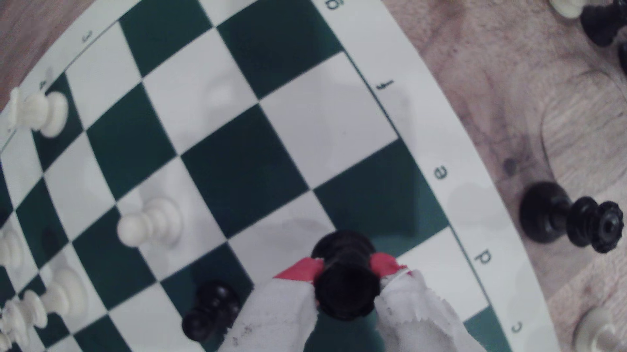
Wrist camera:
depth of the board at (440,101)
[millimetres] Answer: approx. 142 mm
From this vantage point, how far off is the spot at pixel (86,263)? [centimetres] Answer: approx. 14.9 cm
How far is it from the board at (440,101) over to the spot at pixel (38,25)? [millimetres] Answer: approx. 217 mm
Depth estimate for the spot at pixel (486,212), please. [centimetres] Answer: approx. 14.2 cm
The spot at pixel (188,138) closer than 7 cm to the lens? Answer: no
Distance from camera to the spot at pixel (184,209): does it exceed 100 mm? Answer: yes
